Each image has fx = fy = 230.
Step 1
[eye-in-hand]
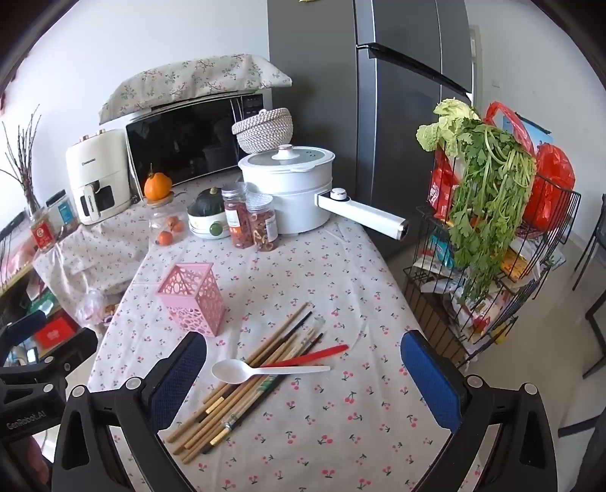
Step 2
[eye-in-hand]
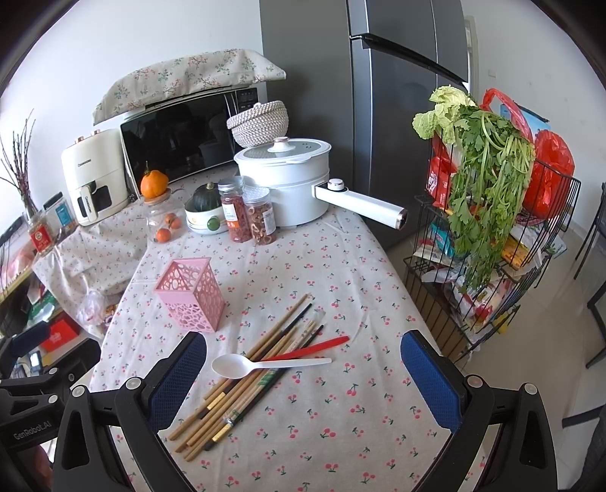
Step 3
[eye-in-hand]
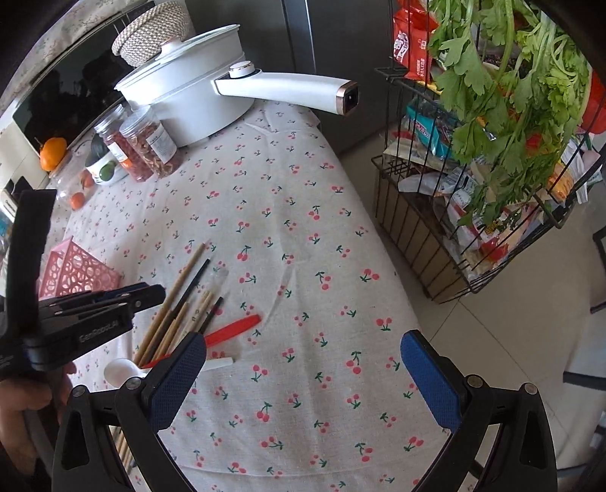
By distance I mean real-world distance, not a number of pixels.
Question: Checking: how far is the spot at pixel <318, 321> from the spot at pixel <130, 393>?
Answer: 15.7 cm

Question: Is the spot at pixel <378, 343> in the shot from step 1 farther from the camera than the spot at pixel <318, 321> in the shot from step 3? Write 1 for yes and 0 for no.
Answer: 1

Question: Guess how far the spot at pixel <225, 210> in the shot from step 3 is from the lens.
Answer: 26.4 cm

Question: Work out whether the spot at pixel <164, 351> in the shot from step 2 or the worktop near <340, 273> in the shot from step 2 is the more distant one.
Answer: the worktop near <340, 273> in the shot from step 2

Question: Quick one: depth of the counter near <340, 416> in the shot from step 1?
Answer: 24.3 cm

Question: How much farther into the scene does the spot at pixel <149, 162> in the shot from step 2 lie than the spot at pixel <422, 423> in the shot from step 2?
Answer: 32.2 cm

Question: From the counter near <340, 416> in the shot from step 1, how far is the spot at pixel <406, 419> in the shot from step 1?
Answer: 8.5 cm

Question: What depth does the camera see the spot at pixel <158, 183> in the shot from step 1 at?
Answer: 48.3 cm

